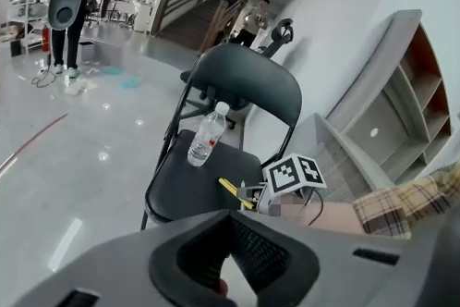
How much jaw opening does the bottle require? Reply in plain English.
roughly 63 millimetres

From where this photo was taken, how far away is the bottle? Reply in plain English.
Maybe 370 millimetres.

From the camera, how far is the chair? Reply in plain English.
Looks like 377 millimetres.

